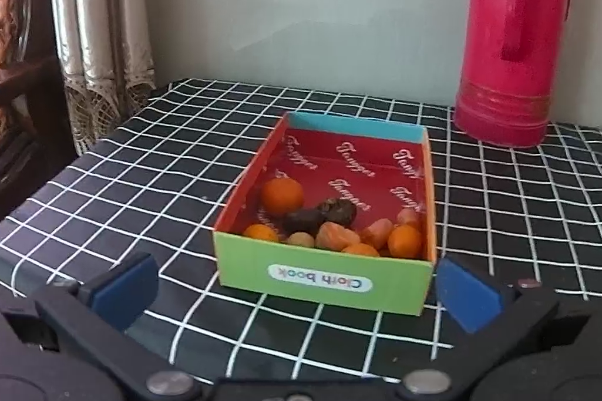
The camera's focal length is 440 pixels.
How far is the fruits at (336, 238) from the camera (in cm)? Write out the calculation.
Actual span ≈ 3.1 cm
Opposite edges: (318, 233), (353, 244)
Span in the image = √((353 − 318)² + (244 − 233)²) = 37 px
Distance = focal length × actual span / span in the image = 440 × 3.1 / 37 = 36.9 cm
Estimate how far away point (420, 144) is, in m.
0.491
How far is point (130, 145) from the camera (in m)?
0.562
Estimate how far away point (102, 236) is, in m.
0.392
